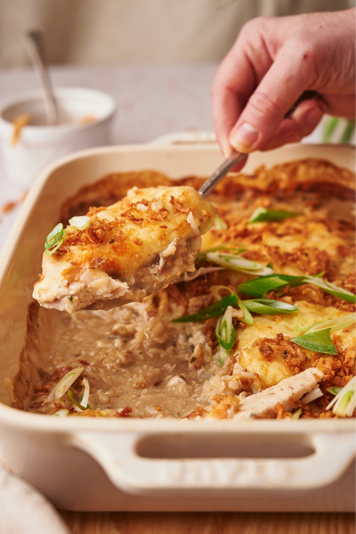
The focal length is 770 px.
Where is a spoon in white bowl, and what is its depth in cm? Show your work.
Pixel: (41, 73)
Endpoints: (30, 31), (54, 123)
Span in the image = sqrt((54 - 30)**2 + (123 - 31)**2) = 95 px
Actual span ~ 7.9 cm
Depth = focal length * actual span / span in the image = 770 * 7.9 / 95 = 64.0 cm
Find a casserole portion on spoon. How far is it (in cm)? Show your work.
Pixel: (122, 250)
Endpoints: (33, 294), (212, 207)
Span in the image = sqrt((212 - 33)**2 + (294 - 207)**2) = 199 px
Actual span ~ 10.2 cm
Depth = focal length * actual span / span in the image = 770 * 10.2 / 199 = 39.5 cm
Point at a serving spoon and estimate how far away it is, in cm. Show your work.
Pixel: (242, 156)
Endpoints: (198, 192), (315, 90)
Span in the image = sqrt((315 - 198)**2 + (192 - 90)**2) = 155 px
Actual span ~ 9.8 cm
Depth = focal length * actual span / span in the image = 770 * 9.8 / 155 = 48.7 cm
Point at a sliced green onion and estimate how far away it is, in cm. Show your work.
Pixel: (238, 263)
Endpoints: (205, 255), (272, 272)
Span in the image = sqrt((272 - 205)**2 + (272 - 255)**2) = 69 px
Actual span ~ 4.0 cm
Depth = focal length * actual span / span in the image = 770 * 4.0 / 69 = 44.6 cm
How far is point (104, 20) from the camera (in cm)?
88.3
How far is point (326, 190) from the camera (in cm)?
53.5
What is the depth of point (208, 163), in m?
0.526
